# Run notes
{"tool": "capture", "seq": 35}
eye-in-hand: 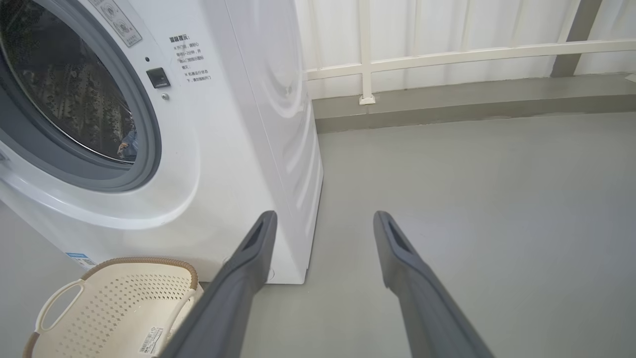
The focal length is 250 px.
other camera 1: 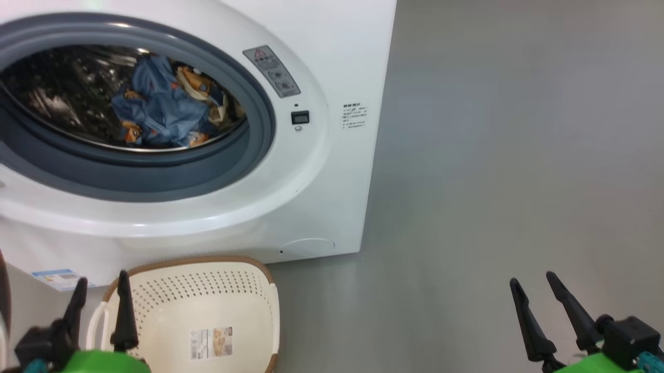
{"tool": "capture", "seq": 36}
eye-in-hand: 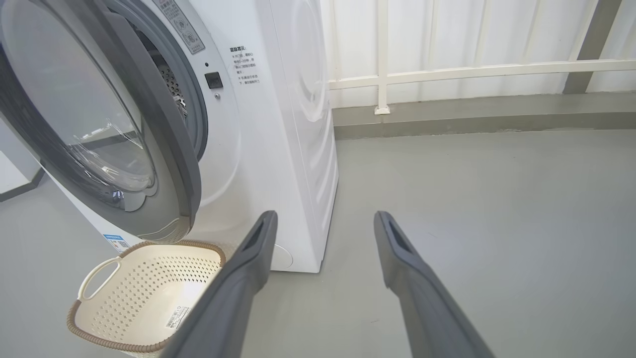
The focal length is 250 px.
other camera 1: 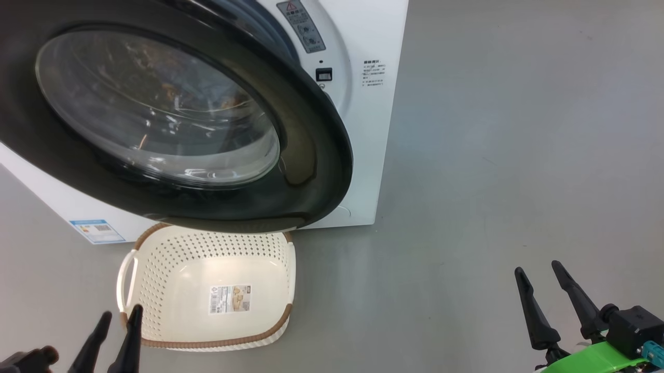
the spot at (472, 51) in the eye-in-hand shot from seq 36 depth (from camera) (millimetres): 991
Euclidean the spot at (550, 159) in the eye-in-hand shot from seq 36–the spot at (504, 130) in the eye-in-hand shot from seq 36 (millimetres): 238
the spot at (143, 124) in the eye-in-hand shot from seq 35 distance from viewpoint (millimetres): 325
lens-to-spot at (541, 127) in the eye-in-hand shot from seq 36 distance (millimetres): 959
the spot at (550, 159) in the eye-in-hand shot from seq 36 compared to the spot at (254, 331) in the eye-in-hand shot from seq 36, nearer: spot at (254, 331) in the eye-in-hand shot from seq 36
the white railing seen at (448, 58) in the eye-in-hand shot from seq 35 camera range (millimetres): 960
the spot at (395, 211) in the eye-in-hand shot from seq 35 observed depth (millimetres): 672
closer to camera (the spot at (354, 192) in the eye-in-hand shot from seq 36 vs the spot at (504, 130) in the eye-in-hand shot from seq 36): spot at (354, 192) in the eye-in-hand shot from seq 36
